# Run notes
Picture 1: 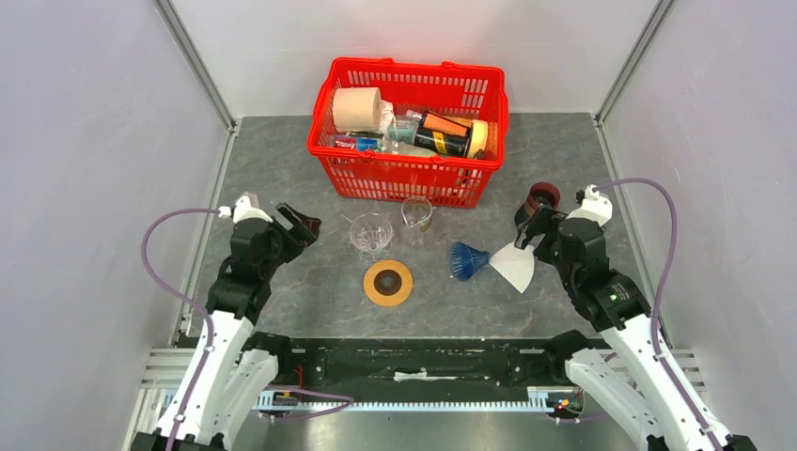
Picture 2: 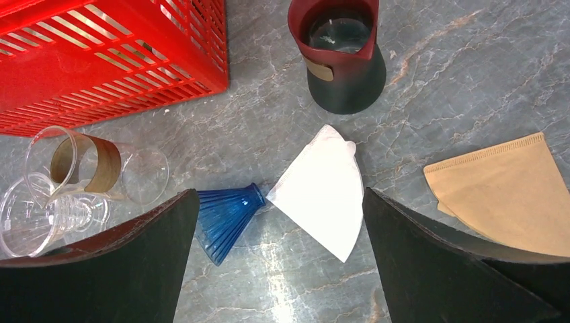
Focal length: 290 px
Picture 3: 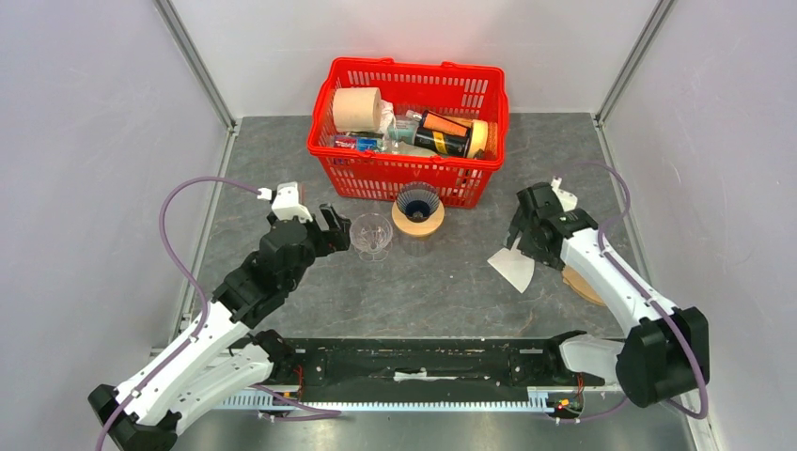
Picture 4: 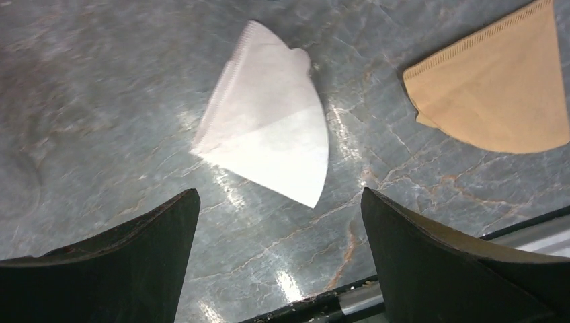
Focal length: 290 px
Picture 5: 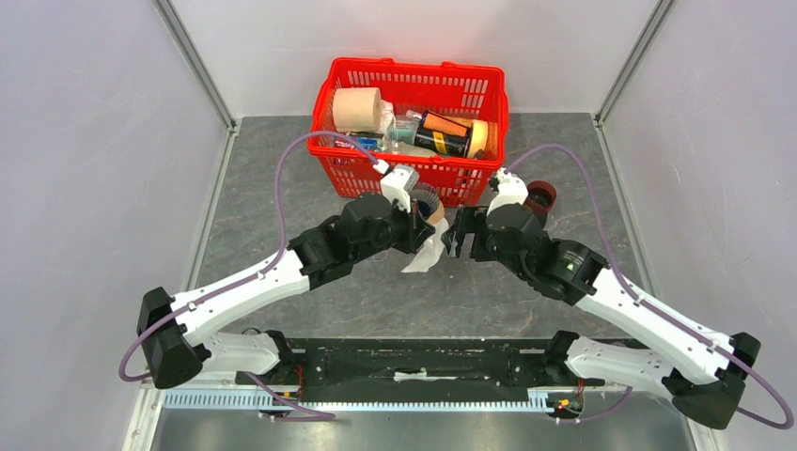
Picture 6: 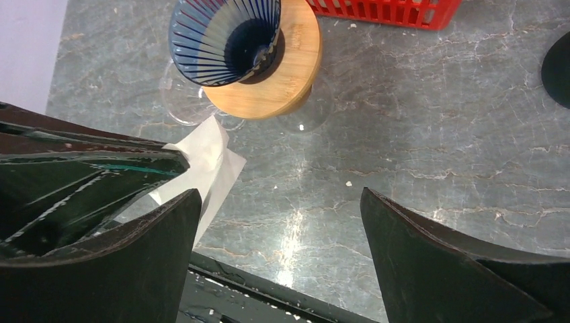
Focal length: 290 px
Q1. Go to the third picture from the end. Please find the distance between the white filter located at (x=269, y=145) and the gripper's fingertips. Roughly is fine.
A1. About 0.09 m

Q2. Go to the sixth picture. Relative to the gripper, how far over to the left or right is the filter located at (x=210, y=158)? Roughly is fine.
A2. 0.03 m left

